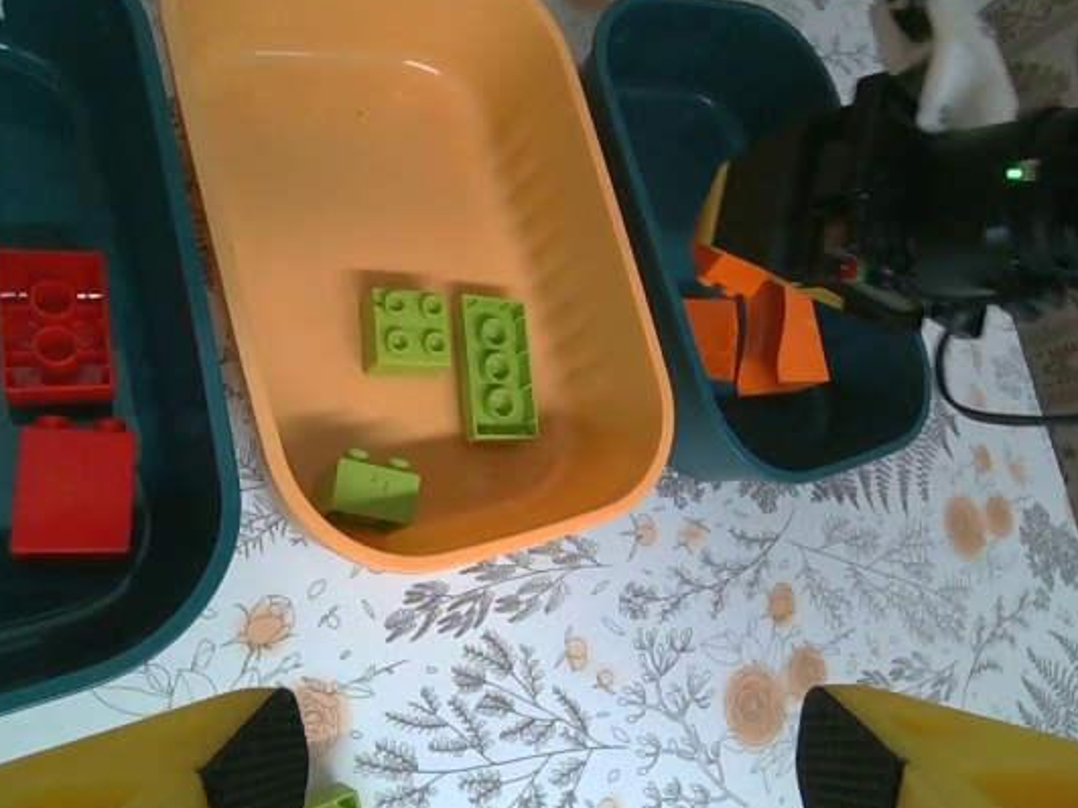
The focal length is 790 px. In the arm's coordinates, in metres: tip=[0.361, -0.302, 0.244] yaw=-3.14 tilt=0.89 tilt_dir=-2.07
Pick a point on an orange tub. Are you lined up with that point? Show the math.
Orange tub: pixel (350, 128)
Where the gripper would land if lowered vertically: (231, 693)
Gap right in the picture ~ 0.024 m
Gap up in the picture ~ 0.237 m
Picture right, in the arm's axes = (cos(yaw), sin(yaw)) = (cos(-3.14), sin(-3.14)) = (-1.000, -0.002)
Picture up, in the arm's axes = (-sin(yaw), cos(yaw)) = (0.002, -1.000)
Move = gap right * picture right + gap up * picture up = 0.024 * (-1.000, -0.002) + 0.237 * (0.002, -1.000) = (-0.024, -0.237) m
Goal = tip + move = (0.361, -0.302) + (-0.024, -0.237) = (0.337, -0.539) m
Length of the move = sqrt((-0.024)**2 + (-0.237)**2) = 0.238 m
Lined up (within 0.02 m)? 0.238 >= 0.02, so no
